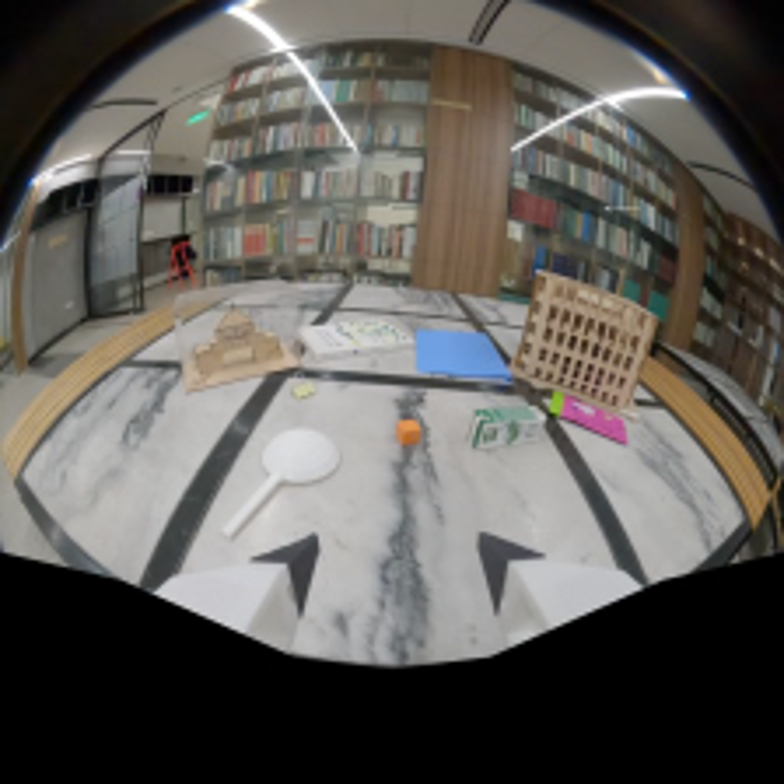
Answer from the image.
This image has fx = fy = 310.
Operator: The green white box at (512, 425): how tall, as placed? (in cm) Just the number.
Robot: 5.2
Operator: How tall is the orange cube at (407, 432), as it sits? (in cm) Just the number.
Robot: 2.8
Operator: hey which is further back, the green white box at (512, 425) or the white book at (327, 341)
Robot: white book
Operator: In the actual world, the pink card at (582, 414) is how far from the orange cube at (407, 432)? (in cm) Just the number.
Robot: 41.1
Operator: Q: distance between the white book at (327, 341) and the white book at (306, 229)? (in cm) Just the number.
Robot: 183.6
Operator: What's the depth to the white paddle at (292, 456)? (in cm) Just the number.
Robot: 40.3
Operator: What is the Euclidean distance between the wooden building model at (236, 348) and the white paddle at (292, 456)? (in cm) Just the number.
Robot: 35.8
